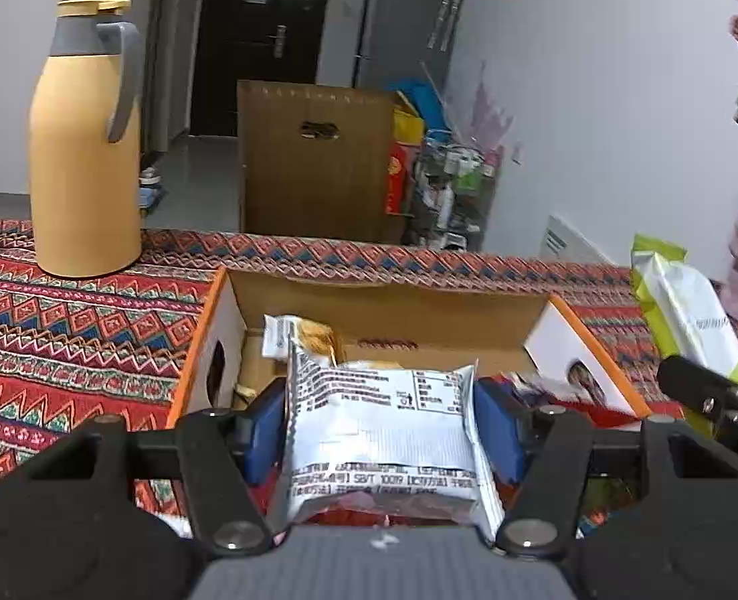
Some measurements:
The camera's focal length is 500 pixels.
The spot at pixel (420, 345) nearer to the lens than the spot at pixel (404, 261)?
Yep.

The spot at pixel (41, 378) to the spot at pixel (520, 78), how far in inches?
I'd say 78.4 in.

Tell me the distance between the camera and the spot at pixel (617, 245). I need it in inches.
Close to 49.4 in.

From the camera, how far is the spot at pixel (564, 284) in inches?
The camera is 26.8 in from the spot at pixel (564, 284).

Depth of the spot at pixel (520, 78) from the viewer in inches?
Close to 72.5 in.

